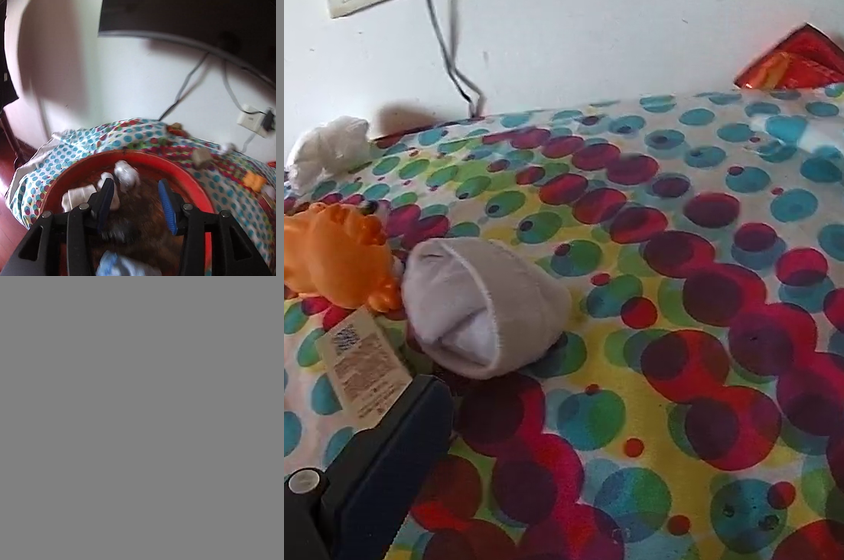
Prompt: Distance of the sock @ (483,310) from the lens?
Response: 0.162 metres

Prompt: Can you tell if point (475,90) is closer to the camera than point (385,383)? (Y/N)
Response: N

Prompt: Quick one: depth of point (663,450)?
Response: 0.143 metres

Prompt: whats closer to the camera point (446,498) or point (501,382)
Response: Point (446,498)

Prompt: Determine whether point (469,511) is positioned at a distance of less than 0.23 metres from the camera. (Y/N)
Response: Y

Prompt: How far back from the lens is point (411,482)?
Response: 0.089 metres

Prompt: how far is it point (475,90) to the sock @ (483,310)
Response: 0.247 metres

